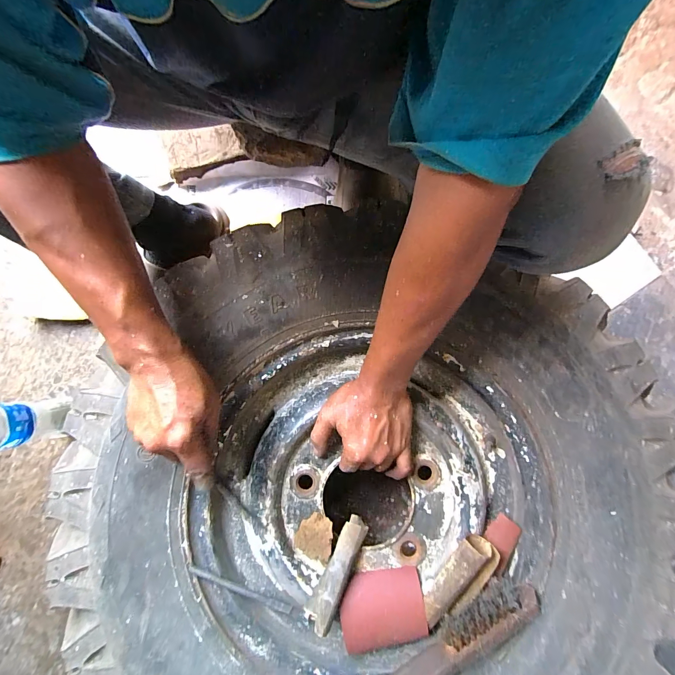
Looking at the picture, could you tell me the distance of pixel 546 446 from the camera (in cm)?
40.0

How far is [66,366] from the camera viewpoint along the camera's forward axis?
0.613m

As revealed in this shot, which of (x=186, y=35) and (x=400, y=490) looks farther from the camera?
(x=400, y=490)

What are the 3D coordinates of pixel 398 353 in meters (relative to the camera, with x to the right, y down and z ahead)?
(0.063, 0.017, 0.345)

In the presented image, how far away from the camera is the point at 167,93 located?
1.205 ft

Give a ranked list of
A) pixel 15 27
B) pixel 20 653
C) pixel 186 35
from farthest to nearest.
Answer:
pixel 20 653, pixel 186 35, pixel 15 27

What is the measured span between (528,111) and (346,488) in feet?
1.840

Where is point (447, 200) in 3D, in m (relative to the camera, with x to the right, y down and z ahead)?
(0.077, -0.095, 0.233)

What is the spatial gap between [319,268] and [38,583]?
0.703 meters

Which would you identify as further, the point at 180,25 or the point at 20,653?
the point at 20,653

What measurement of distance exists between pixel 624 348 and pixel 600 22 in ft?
1.210

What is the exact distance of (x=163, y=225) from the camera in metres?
0.493

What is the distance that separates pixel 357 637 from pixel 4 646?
1.929 ft

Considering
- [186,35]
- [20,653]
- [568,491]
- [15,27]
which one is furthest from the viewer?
[20,653]

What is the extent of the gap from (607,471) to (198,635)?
0.495 meters

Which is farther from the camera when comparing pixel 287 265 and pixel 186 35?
pixel 287 265

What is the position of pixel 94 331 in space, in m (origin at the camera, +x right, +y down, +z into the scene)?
(-0.455, -0.012, 0.624)

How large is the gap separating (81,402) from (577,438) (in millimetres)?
596

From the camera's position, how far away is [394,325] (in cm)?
32.4

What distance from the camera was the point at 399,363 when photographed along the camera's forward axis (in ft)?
1.169

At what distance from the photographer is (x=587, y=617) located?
0.357 metres

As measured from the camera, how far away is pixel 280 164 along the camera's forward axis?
553 mm

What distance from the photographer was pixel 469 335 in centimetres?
41.4
